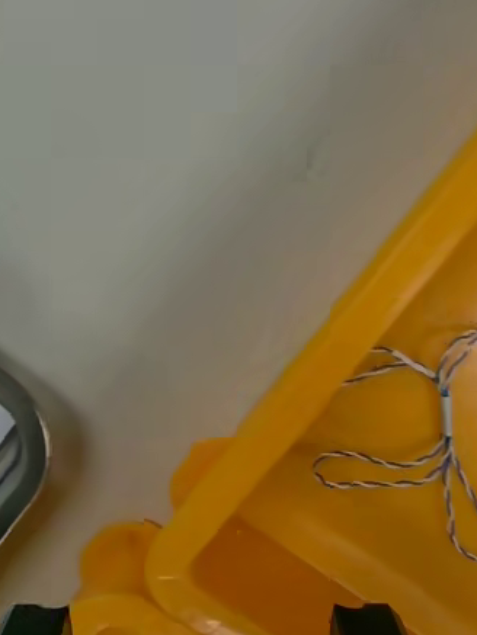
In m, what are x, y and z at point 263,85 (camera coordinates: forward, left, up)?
(0.237, -0.010, 0.094)

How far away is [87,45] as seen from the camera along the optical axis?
0.752 feet

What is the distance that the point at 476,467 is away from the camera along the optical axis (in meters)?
0.272

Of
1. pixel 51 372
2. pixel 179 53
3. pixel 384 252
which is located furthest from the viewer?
pixel 51 372

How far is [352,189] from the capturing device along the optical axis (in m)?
0.248

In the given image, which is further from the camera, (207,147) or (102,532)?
(102,532)

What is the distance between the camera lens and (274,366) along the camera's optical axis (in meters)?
0.260

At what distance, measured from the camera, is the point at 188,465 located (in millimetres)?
262

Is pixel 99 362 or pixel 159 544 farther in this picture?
pixel 99 362

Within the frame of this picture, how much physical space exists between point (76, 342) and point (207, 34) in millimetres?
139

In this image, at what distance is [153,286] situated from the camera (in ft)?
0.818

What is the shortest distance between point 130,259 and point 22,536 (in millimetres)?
145

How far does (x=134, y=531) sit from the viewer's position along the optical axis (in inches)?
10.47

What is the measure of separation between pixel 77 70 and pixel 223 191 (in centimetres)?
7.5

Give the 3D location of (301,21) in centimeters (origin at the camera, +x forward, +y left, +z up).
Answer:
(23.4, -2.5, 11.8)

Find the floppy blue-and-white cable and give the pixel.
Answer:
(441, 454)

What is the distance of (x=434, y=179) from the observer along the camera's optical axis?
0.818 ft

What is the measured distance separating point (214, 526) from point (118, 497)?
0.273 feet
